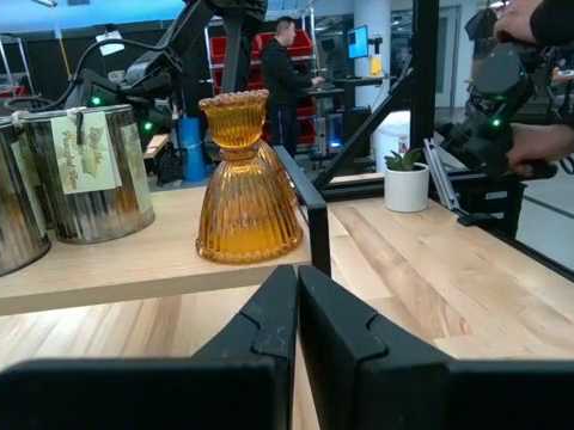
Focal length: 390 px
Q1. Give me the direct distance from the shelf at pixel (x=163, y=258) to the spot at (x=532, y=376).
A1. 22.0 cm

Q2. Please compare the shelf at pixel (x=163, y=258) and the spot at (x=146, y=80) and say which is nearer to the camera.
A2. The shelf at pixel (x=163, y=258)

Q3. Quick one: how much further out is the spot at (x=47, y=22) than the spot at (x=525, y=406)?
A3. 293.6 cm

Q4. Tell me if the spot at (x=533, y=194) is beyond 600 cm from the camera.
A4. No

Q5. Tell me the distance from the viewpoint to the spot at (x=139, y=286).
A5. 20.6 cm

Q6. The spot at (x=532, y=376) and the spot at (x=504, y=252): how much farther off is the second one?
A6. 49.7 cm

